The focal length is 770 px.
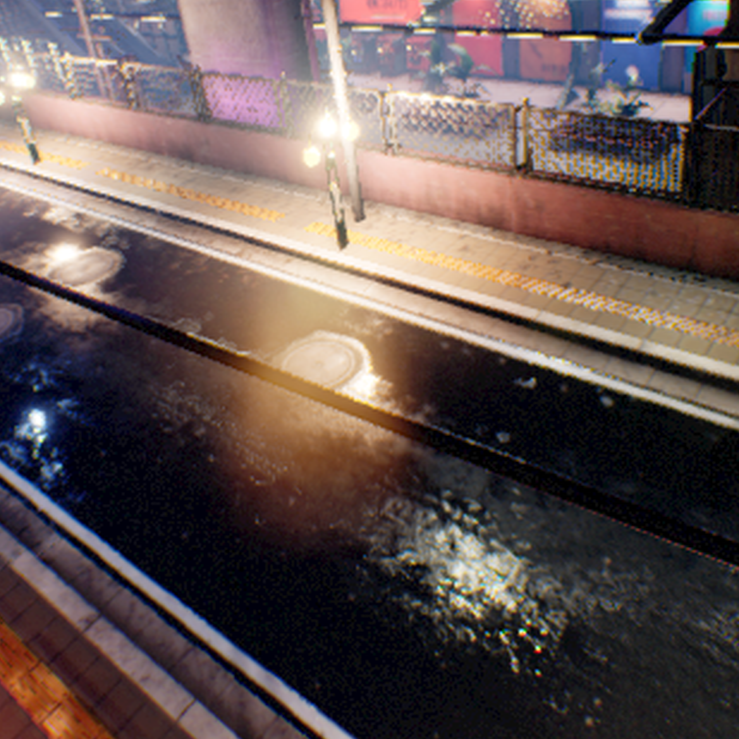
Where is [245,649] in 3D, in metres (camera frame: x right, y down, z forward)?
(-1.17, 2.47, 7.61)

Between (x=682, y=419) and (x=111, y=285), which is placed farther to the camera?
(x=111, y=285)

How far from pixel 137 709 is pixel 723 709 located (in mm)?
4724

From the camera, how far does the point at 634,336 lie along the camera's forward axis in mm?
10149

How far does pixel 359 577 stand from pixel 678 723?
2.88 meters

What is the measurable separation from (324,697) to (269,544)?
1737mm

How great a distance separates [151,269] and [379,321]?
468cm

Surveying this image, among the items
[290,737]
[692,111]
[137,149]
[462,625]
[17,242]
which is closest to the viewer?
[290,737]

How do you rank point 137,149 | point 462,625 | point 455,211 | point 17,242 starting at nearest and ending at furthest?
point 462,625, point 455,211, point 17,242, point 137,149

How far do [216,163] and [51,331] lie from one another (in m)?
5.86

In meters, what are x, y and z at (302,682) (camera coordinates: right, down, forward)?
(-0.61, 2.63, 7.31)

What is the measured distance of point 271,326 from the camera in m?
11.6

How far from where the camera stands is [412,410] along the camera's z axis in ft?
32.3

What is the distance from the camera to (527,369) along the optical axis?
1020 centimetres

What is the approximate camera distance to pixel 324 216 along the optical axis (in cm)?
1386

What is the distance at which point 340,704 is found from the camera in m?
7.14

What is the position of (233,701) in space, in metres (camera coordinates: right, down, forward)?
(-1.20, 2.77, 7.23)

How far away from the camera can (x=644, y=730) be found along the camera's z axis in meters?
6.75

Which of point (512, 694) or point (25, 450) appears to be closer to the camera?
point (512, 694)

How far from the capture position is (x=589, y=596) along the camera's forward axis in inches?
302

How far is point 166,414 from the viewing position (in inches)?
405

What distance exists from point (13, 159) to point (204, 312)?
33.3 feet

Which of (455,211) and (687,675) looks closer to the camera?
(687,675)
